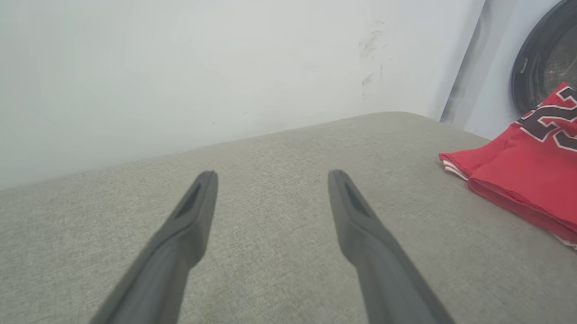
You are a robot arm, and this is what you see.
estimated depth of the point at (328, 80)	67.6 cm
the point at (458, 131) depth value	52.7 cm
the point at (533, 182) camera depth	30.1 cm
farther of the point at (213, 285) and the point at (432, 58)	The point at (432, 58)
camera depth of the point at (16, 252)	19.7 cm
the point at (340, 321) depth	17.7 cm
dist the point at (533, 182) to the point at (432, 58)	68.7 cm
